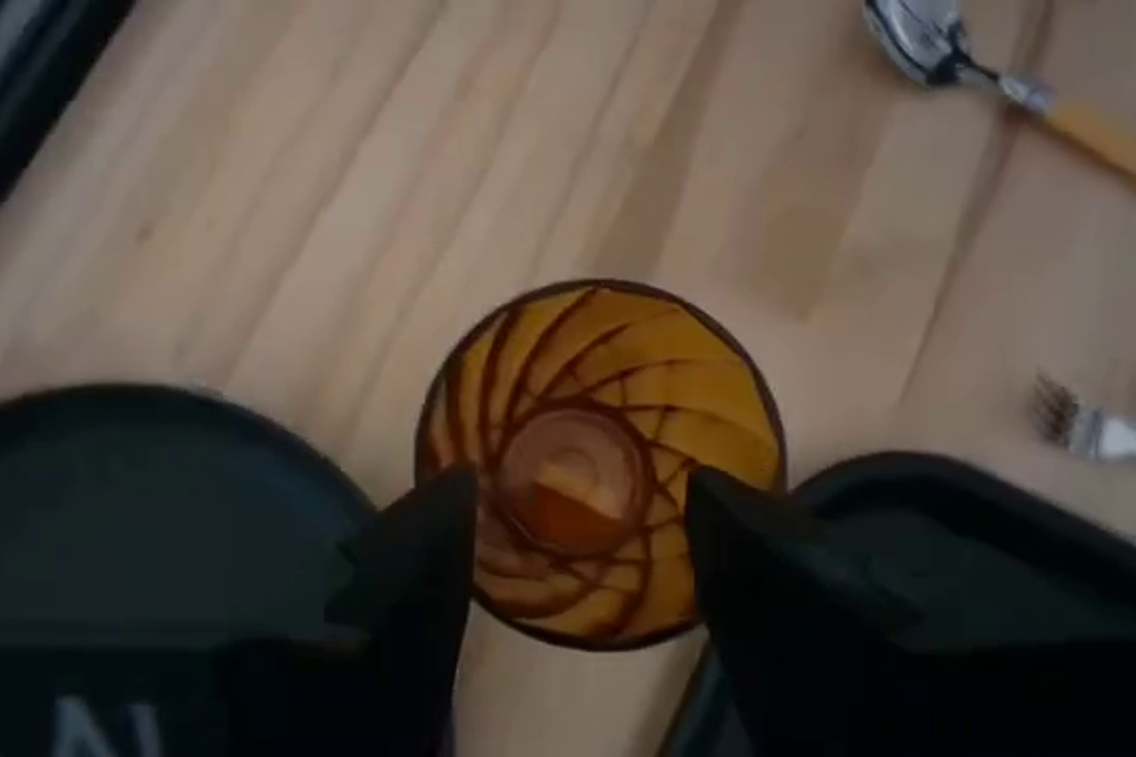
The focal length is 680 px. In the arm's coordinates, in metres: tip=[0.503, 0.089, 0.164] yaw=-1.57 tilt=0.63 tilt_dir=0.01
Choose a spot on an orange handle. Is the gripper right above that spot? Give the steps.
Orange handle: pixel (1126, 150)
Spot straight below the gripper: (562, 549)
Offset right in the picture: about 0.252 m
Offset up in the picture: about 0.172 m
Picture right, in the arm's axes = (cos(yaw), sin(yaw)) = (cos(-1.57), sin(-1.57)) = (0.001, -1.000)
Picture up, in the arm's axes = (-sin(yaw), cos(yaw)) = (1.000, 0.001)
Move = offset right * picture right + offset up * picture up = 0.252 * (0.001, -1.000) + 0.172 * (1.000, 0.001) = (0.172, -0.252) m
Target = tip + move = (0.503, 0.089) + (0.172, -0.252) = (0.675, -0.163) m
Distance to move = sqrt(0.172^2 + (-0.252)^2) = 0.305 m
Lined up (within 0.02 m)? 0.305 >= 0.02, so no
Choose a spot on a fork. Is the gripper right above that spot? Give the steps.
Fork: pixel (1084, 430)
Spot straight below the gripper: (562, 549)
Offset right in the picture: about 0.216 m
Offset up in the picture: about 0.047 m
Picture right, in the arm's axes = (cos(yaw), sin(yaw)) = (cos(-1.57), sin(-1.57)) = (0.001, -1.000)
Picture up, in the arm's axes = (-sin(yaw), cos(yaw)) = (1.000, 0.001)
Move = offset right * picture right + offset up * picture up = 0.216 * (0.001, -1.000) + 0.047 * (1.000, 0.001) = (0.047, -0.216) m
Target = tip + move = (0.503, 0.089) + (0.047, -0.216) = (0.550, -0.127) m
Distance to move = sqrt(0.047^2 + (-0.216)^2) = 0.221 m
Lined up (within 0.02 m)? 0.221 >= 0.02, so no
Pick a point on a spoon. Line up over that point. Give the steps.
Spoon: pixel (939, 51)
Spot straight below the gripper: (562, 549)
Offset right in the picture: about 0.170 m
Offset up in the picture: about 0.215 m
Picture right, in the arm's axes = (cos(yaw), sin(yaw)) = (cos(-1.57), sin(-1.57)) = (0.001, -1.000)
Picture up, in the arm's axes = (-sin(yaw), cos(yaw)) = (1.000, 0.001)
Move = offset right * picture right + offset up * picture up = 0.170 * (0.001, -1.000) + 0.215 * (1.000, 0.001) = (0.215, -0.170) m
Target = tip + move = (0.503, 0.089) + (0.215, -0.170) = (0.718, -0.081) m
Distance to move = sqrt(0.215^2 + (-0.170)^2) = 0.274 m
Lined up already (within 0.02 m)? 0.274 >= 0.02, so no
